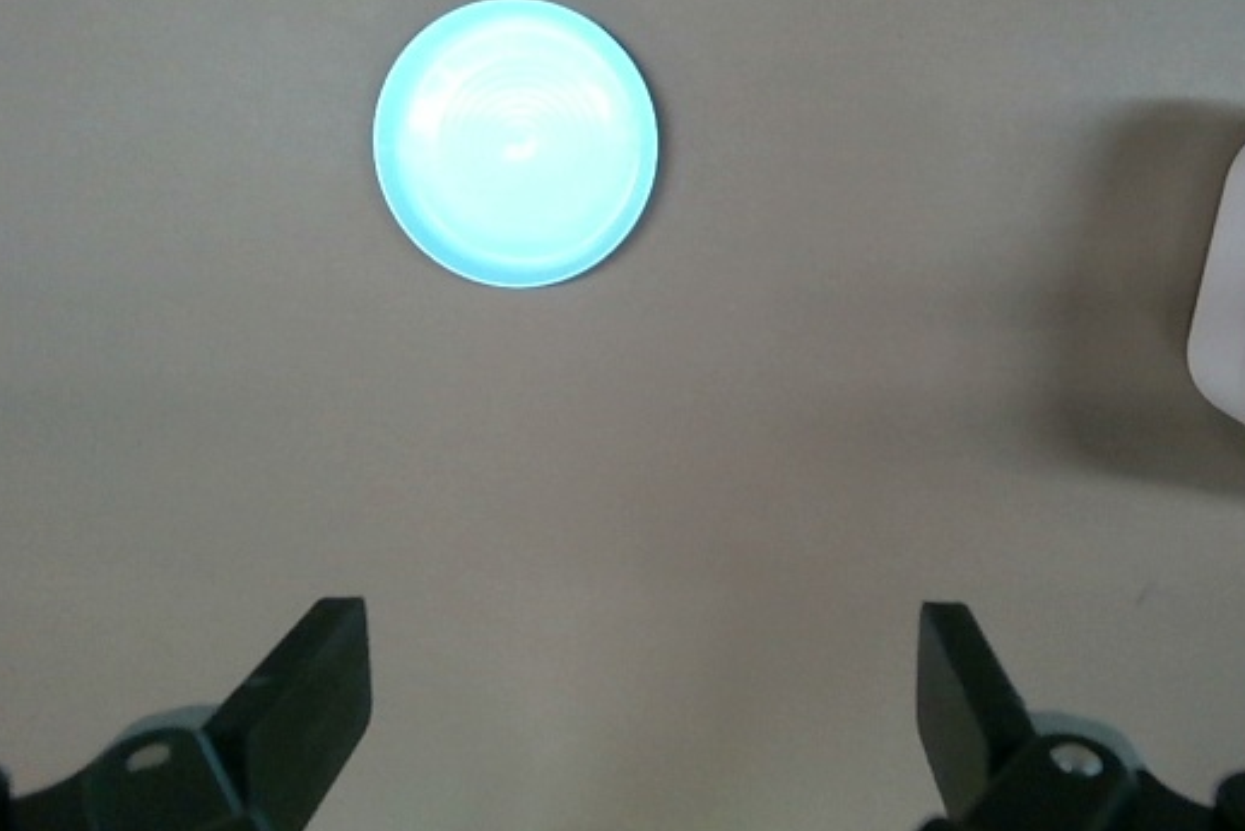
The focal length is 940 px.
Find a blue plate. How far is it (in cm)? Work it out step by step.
Location: (514, 124)
Opposite edges: (374, 142), (656, 142)
Apparent size = 656 − 374 = 282 px
True size ≈ 18.3 cm
Distance from the camera = focal length × true size / apparent size = 940 × 18.3 / 282 = 61.0 cm
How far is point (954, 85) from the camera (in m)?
0.605
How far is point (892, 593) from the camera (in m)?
0.654
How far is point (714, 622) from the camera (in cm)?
66.0
